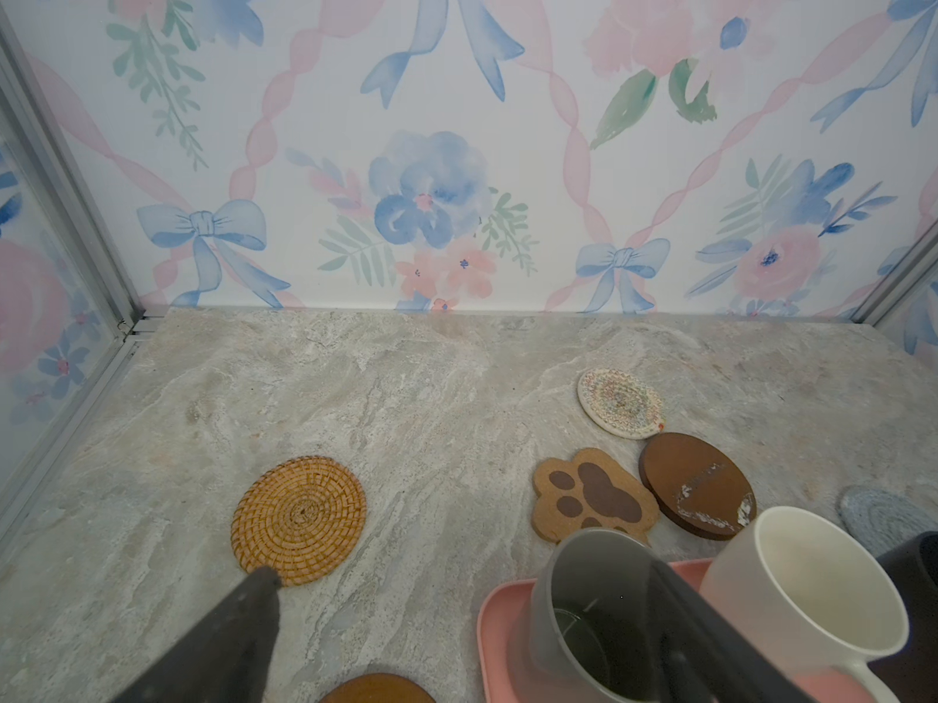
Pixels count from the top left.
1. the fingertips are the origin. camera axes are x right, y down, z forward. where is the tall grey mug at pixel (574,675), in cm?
5.6, 9.0, 9.1
